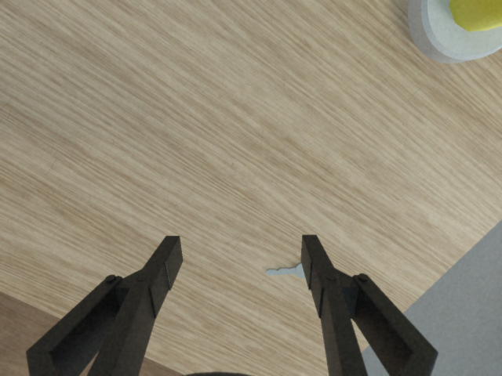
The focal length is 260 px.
<question>How big a vertical shift, in the gripper frame, aims the gripper at the key at [288, 271] in centimeters?</question>
<answer>9.2 down</answer>
<question>If the hand keeps moving straight where it points, how far until the fingertips are level with the key at [288, 271] in centimeters? Just the number.</question>
<answer>9.3</answer>
<question>Give the straight-line distance between the spot at pixel [442, 244] and the tool tip. Measure in centimeters. Just the number.</question>
<answer>24.5</answer>
<question>Tell me the horizontal and vertical moves to align the end effector with the spot at pixel [403, 280]. Measure in centimeters.</question>
<answer>18.0 right; 10.7 down</answer>
